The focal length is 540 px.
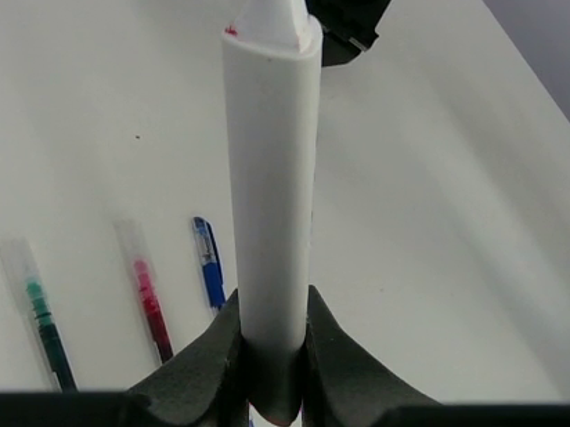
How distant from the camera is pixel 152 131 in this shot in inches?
16.14

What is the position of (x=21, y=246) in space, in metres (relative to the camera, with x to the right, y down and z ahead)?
(-0.161, 0.020, 0.327)

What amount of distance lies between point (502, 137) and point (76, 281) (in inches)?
19.24

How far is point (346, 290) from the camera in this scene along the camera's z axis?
41.9cm

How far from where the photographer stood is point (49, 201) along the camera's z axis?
349mm

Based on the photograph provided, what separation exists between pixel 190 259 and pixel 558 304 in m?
0.37

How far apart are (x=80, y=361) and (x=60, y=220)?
92 mm

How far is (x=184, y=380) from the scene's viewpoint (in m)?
0.08

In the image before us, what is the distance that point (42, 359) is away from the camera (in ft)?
0.99

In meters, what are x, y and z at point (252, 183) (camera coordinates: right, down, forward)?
(-0.005, -0.004, 0.081)

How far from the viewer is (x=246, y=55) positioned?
0.07 meters

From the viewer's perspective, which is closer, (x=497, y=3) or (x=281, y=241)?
(x=281, y=241)

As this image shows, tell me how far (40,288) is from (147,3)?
0.27 meters

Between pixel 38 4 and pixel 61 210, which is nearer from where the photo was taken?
pixel 61 210

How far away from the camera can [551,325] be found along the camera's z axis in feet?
1.66

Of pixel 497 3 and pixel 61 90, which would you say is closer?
pixel 61 90

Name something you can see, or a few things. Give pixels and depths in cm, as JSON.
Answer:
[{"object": "dark green pen", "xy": [43, 325], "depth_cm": 30.9}, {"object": "blue pen", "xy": [209, 267], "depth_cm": 37.0}, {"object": "red pen", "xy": [147, 304], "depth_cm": 34.1}]

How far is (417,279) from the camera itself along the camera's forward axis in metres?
0.46
